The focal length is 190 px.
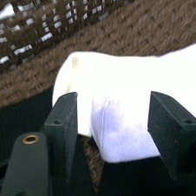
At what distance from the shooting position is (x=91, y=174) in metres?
0.158

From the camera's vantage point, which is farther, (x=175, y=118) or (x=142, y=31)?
(x=142, y=31)

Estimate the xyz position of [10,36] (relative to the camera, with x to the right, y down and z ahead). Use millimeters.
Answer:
(-79, -56, 168)

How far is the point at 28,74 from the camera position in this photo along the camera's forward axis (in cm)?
19.3

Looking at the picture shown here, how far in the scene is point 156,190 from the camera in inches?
5.37

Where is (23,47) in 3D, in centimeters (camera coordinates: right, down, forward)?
(-7.7, -5.2, 19.0)

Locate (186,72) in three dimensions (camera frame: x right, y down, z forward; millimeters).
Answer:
(70, -20, 150)

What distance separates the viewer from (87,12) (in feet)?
0.660

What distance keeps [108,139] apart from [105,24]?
14.0 centimetres

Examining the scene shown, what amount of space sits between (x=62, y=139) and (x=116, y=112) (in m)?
0.054

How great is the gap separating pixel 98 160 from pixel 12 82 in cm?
11.5

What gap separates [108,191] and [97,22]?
0.172 m

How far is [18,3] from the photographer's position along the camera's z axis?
0.497ft

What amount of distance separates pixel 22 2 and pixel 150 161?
0.164m

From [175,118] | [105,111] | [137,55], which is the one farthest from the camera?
[137,55]

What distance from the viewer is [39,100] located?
17.1cm

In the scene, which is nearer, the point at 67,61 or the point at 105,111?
the point at 105,111

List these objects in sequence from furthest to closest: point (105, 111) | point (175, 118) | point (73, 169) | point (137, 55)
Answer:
point (137, 55) → point (73, 169) → point (105, 111) → point (175, 118)

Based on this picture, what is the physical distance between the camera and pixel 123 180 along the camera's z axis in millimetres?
150

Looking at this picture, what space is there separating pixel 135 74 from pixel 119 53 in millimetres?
44

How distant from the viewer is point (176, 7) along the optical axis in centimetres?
21.4

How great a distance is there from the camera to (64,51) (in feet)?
0.657
